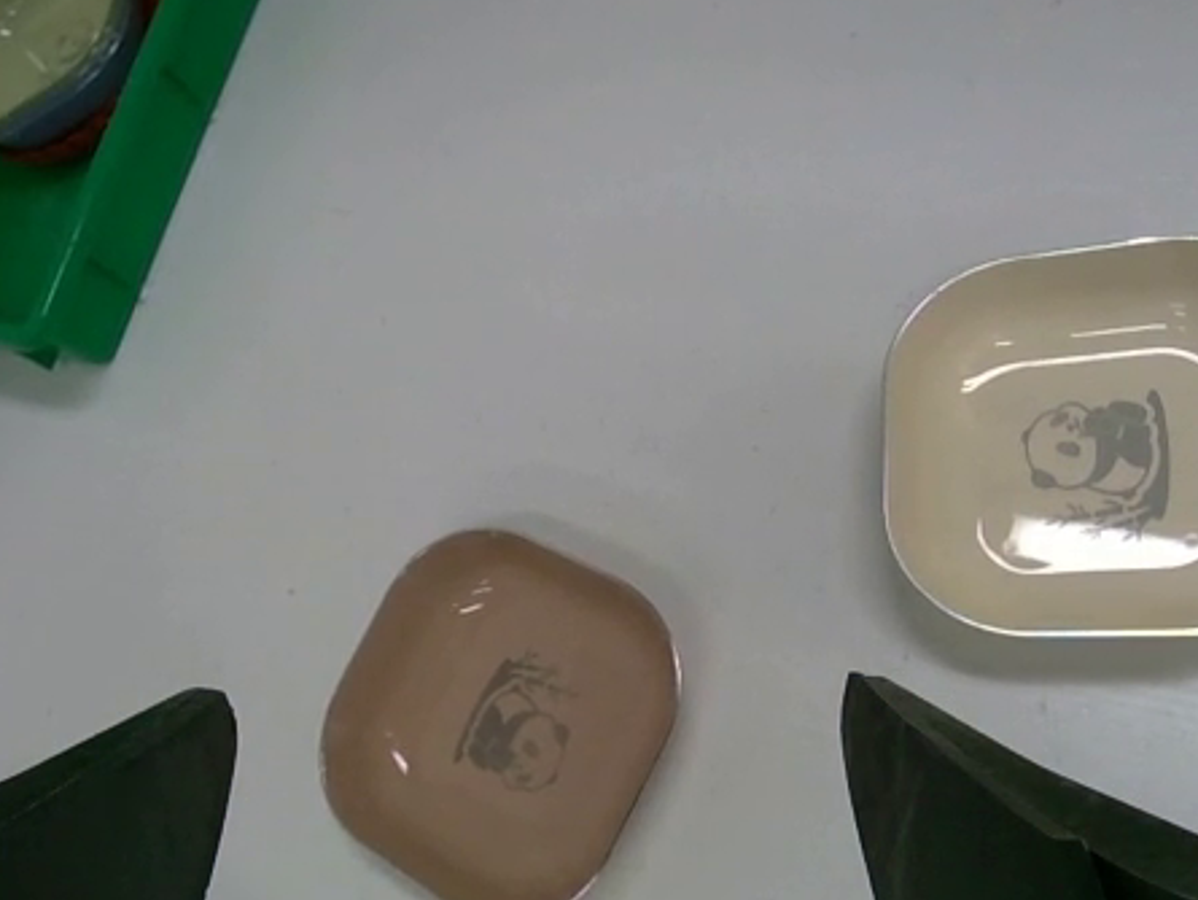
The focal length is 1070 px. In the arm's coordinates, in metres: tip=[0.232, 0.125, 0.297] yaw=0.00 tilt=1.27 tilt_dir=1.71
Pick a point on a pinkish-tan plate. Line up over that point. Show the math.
Pinkish-tan plate: at (499, 720)
Where the gripper would land: (862, 868)
Offset right in the picture: about -0.144 m
Offset up in the picture: about 0.067 m
Picture right, in the arm's axes = (cos(yaw), sin(yaw)) = (cos(0.00), sin(0.00)) = (1.000, 0.000)
Picture up, in the arm's axes = (-sin(yaw), cos(yaw)) = (0.000, 1.000)
Move = offset right * picture right + offset up * picture up = -0.144 * (1.000, 0.000) + 0.067 * (0.000, 1.000) = (-0.144, 0.067) m
New position = tip + move = (0.232, 0.125) + (-0.144, 0.067) = (0.088, 0.192) m
Distance to move = sqrt((-0.144)^2 + 0.067^2) = 0.159 m
Lined up before moving (within 0.02 m)? 0.159 >= 0.02, so no
